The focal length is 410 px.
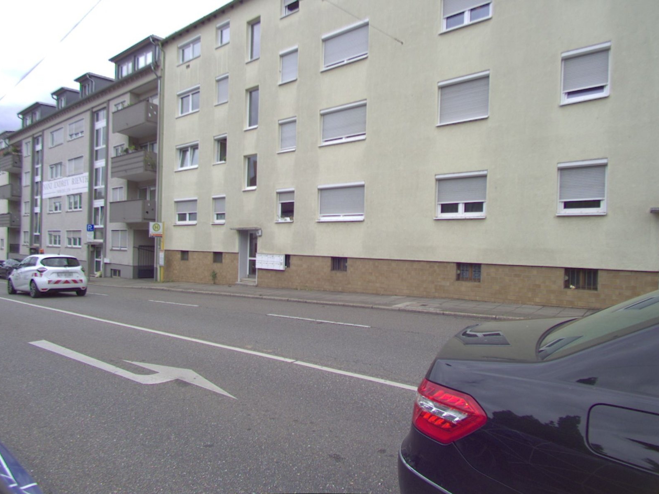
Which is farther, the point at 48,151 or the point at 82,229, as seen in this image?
the point at 48,151

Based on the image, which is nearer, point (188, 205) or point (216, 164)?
point (216, 164)

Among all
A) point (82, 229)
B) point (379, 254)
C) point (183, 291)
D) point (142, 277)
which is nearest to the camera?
point (379, 254)

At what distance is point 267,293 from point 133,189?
50.6ft

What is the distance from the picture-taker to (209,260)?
20.6 meters

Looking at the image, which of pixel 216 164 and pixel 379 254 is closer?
pixel 379 254

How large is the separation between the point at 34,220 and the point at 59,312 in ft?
111

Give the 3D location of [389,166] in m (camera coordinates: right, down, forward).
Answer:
(2.05, -2.69, 14.25)

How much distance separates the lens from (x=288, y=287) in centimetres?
1718

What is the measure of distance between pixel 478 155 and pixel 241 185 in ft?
35.7

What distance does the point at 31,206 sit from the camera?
122 feet

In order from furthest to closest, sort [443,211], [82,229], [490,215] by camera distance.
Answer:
[82,229] > [443,211] > [490,215]

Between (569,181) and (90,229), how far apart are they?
25.7 metres

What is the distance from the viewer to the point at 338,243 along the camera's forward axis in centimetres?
1552

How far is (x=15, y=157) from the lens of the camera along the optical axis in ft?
127

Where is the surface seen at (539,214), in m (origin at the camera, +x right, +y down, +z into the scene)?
(5.75, -0.86, 11.38)

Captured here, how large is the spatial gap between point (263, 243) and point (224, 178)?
4.21 m

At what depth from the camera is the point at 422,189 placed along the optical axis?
13473 millimetres

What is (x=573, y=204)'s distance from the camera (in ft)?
36.3

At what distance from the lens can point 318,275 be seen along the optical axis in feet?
53.0

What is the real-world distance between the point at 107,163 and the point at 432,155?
935 inches

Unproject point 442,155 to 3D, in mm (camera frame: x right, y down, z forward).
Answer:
(3595, -2806, 13077)

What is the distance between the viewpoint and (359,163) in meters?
15.0
